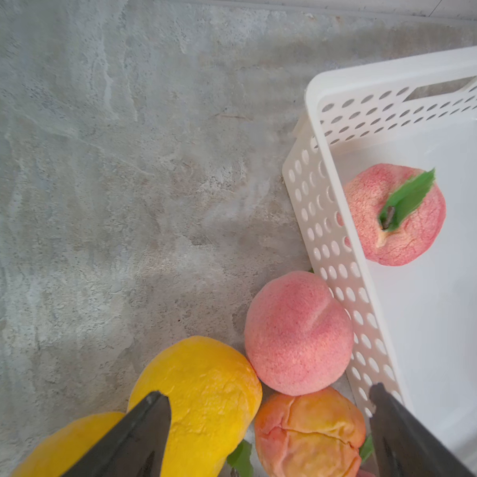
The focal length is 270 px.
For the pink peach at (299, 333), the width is 0.062 meters.
